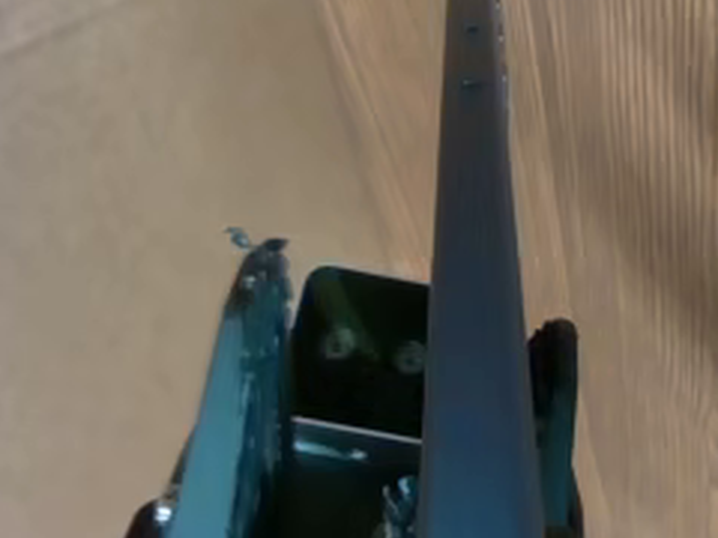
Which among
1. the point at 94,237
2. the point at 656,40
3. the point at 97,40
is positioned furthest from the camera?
the point at 94,237

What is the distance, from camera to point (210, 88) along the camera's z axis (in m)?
0.511

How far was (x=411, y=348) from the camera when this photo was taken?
0.236 metres

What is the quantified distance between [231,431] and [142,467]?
0.480m

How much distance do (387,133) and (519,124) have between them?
118 mm

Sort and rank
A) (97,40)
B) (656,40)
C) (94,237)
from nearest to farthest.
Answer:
1. (656,40)
2. (97,40)
3. (94,237)

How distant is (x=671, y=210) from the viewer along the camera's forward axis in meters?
0.388

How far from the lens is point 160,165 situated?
0.515 meters

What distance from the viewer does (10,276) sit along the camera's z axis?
493 millimetres

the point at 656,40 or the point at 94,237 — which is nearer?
the point at 656,40

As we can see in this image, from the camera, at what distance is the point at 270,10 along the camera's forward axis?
0.510m

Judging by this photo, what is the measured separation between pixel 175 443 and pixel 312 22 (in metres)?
0.264

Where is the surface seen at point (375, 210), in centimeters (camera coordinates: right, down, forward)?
(1.3, -3.7, 62.0)

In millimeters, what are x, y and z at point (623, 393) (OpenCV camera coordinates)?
(142, 66, 507)

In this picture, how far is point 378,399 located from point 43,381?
34.4 centimetres

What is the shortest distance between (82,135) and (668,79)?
279 millimetres

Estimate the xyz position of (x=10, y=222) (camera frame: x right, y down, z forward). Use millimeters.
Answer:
(-159, -22, 480)

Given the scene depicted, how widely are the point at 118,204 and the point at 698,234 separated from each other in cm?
28.8

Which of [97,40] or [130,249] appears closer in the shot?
[97,40]

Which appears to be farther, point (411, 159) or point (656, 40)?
point (411, 159)

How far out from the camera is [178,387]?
59.0cm

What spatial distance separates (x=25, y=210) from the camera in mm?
483

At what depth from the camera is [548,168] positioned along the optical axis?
441mm
